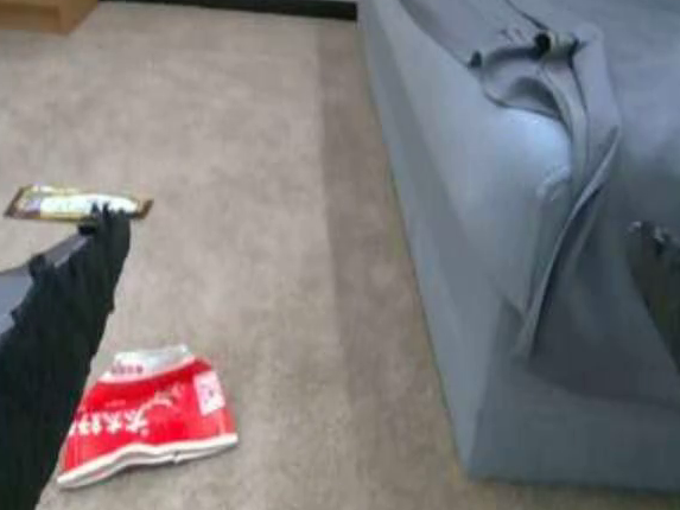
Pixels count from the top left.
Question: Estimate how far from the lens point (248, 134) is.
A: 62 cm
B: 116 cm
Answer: B

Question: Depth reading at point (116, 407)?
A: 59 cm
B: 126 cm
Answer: A

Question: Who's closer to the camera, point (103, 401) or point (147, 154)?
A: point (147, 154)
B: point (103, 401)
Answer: B

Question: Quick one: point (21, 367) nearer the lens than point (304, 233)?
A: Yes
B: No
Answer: A

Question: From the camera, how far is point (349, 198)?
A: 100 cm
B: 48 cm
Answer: A

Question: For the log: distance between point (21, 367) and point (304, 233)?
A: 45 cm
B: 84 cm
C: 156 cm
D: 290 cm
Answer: B

